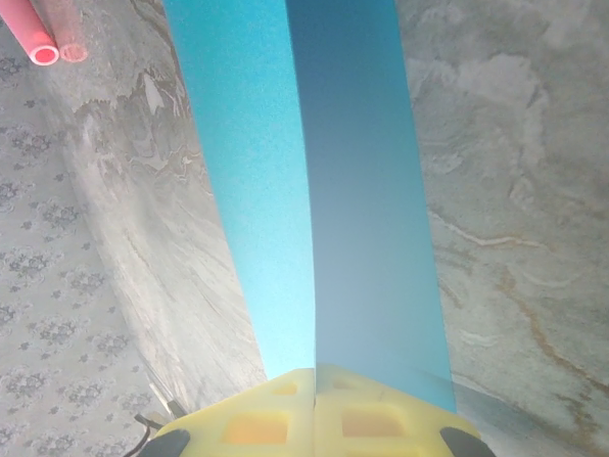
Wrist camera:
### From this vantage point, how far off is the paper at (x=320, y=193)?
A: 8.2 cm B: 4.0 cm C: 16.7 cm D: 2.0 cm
A

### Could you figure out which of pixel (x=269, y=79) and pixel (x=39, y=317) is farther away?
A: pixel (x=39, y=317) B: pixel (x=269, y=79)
A

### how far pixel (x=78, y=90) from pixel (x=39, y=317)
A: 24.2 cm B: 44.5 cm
B

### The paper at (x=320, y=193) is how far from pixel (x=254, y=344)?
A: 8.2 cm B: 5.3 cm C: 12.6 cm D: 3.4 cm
C

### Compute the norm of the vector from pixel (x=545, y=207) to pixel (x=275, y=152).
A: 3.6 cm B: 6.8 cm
B

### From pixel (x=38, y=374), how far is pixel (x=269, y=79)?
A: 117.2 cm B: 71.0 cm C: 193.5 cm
B

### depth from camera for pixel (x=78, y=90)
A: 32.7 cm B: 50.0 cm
A

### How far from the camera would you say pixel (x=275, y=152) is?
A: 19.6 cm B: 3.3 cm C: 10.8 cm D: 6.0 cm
C

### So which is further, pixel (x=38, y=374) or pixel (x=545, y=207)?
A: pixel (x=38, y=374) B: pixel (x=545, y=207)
A

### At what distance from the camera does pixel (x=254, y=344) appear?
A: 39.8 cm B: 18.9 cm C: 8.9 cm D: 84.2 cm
B

